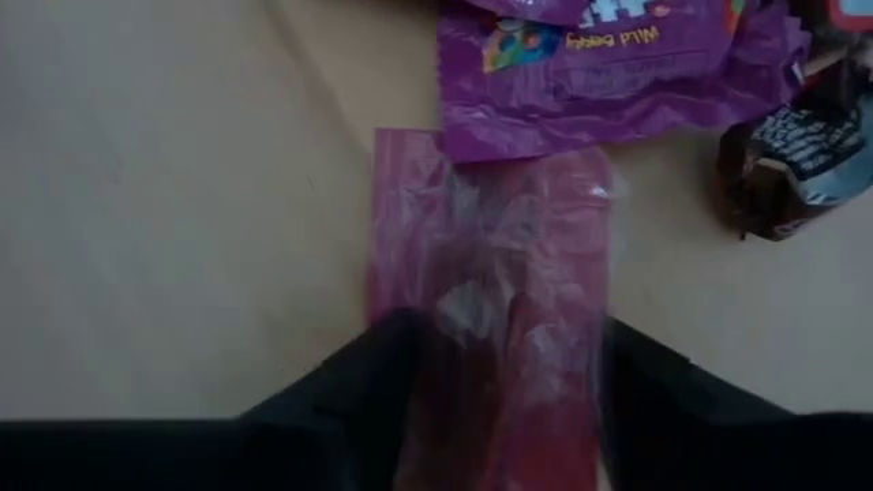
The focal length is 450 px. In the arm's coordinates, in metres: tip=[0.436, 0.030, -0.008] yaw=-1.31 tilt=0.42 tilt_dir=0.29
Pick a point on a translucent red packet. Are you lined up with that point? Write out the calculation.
Translucent red packet: pixel (498, 278)
Going straight down, the gripper lands at: (483, 323)
Offset right in the picture ≈ 0.002 m
Offset up in the picture ≈ 0.011 m
Picture right, in the arm's axes = (cos(yaw), sin(yaw)) = (cos(-1.31), sin(-1.31)) = (0.258, -0.966)
Picture up, in the arm's axes = (-sin(yaw), cos(yaw)) = (0.966, 0.258)
Move = offset right × picture right + offset up × picture up = 0.002 × (0.258, -0.966) + 0.011 × (0.966, 0.258) = (0.011, 0.001) m
New position = tip + move = (0.436, 0.030) + (0.011, 0.001) = (0.447, 0.031) m
Length of the move = √(0.011² + 0.001²) = 0.011 m
Lined up (within 0.02 m)? 0.011 < 0.02, so yes
